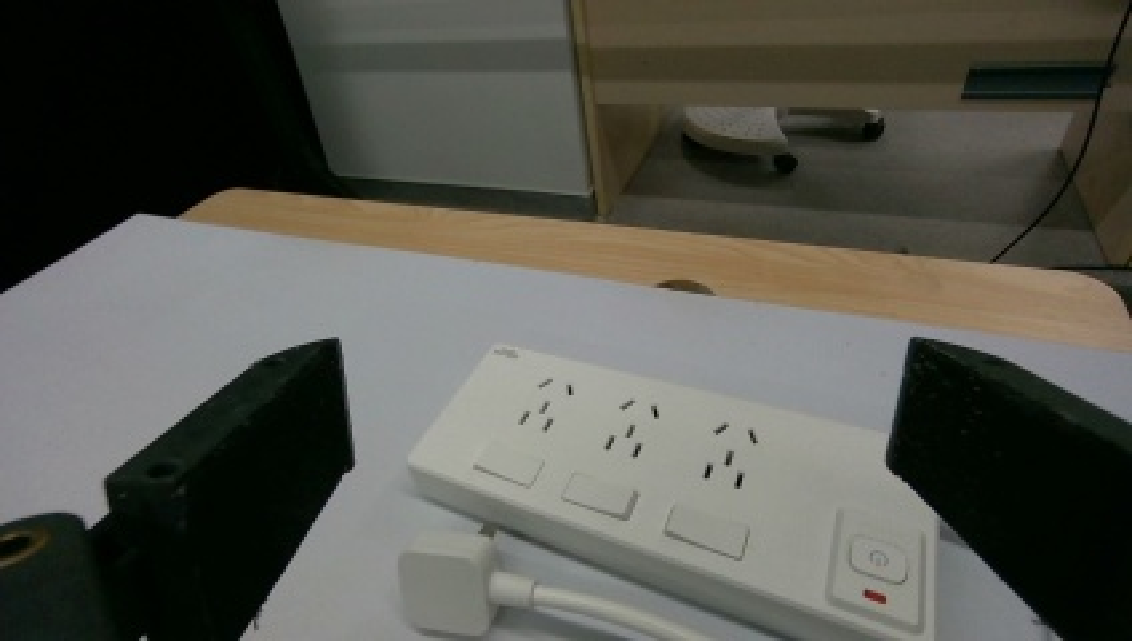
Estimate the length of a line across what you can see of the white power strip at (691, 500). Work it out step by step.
Actual size ~ 21.1 cm
Opposite edges: (425, 437), (934, 558)
Size in pixels = sqrt((934 - 425)**2 + (558 - 437)**2) = 523 px
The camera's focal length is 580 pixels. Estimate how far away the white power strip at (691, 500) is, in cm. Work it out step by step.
Depth = focal length * actual size / size in pixels = 580 * 21.1 / 523 = 23.4 cm
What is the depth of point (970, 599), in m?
0.212
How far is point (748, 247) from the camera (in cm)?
43.3
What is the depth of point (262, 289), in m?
0.443
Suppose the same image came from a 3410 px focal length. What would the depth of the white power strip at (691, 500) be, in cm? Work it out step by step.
Depth = focal length * actual size / size in pixels = 3410 * 21.1 / 523 = 137.6 cm
